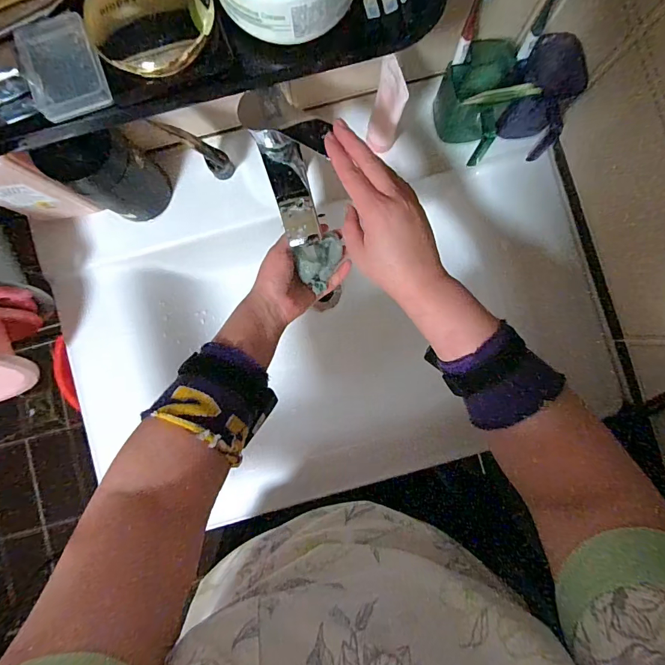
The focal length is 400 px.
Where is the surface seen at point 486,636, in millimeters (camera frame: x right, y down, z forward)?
(94, 183, 251)

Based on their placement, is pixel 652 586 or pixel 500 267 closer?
pixel 652 586

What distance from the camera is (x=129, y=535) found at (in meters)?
0.291

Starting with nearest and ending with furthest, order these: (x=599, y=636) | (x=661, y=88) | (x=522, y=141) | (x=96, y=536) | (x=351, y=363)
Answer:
(x=599, y=636)
(x=96, y=536)
(x=661, y=88)
(x=522, y=141)
(x=351, y=363)

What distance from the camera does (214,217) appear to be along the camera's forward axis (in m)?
0.550

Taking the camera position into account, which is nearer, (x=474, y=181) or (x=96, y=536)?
(x=96, y=536)

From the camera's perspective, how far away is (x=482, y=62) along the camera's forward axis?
461 millimetres

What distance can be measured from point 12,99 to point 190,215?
28.4 centimetres

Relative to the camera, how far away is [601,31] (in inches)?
15.71

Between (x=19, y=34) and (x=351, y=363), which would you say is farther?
(x=351, y=363)

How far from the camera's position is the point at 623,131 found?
410 mm

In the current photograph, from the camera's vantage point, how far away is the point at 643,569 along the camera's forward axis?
0.254 metres

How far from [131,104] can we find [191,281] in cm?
38.5

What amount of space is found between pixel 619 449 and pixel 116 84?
0.449 metres

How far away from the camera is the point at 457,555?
0.409 meters

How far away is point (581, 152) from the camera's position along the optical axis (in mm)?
474

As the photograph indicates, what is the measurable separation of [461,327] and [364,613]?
0.719 ft

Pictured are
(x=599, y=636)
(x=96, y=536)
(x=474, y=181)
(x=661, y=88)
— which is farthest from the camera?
(x=474, y=181)

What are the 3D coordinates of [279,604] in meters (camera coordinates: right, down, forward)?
(-0.037, 0.190, 0.294)

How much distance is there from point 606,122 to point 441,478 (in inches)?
18.18

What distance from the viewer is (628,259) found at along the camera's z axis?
1.501 ft

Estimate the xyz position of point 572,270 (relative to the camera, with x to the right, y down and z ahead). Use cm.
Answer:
(32.6, -8.6, 53.8)
